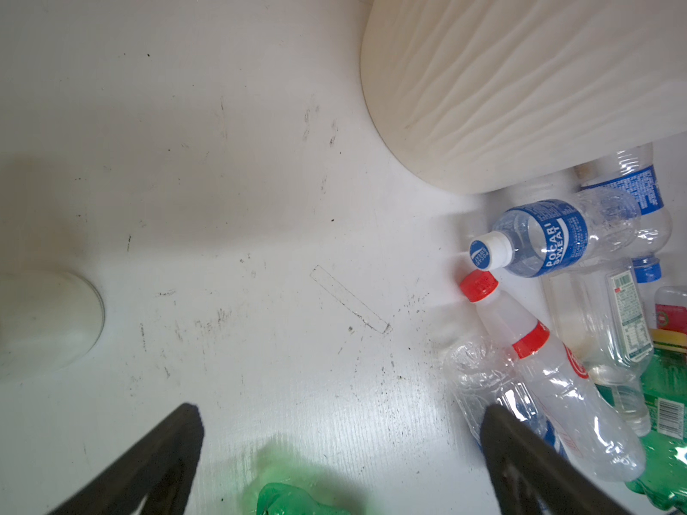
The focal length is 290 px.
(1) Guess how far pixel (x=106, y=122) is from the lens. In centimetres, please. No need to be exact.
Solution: The camera is 22 cm from pixel (x=106, y=122).
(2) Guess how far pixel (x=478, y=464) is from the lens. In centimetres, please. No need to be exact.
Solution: The camera is 28 cm from pixel (x=478, y=464).
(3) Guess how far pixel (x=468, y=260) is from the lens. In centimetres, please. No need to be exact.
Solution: The camera is 29 cm from pixel (x=468, y=260).
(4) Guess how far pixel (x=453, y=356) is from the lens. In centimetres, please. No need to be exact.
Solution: The camera is 27 cm from pixel (x=453, y=356).
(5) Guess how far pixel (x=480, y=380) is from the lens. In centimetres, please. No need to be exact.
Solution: The camera is 23 cm from pixel (x=480, y=380).
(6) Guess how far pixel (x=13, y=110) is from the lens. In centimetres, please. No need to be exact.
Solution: The camera is 20 cm from pixel (x=13, y=110).
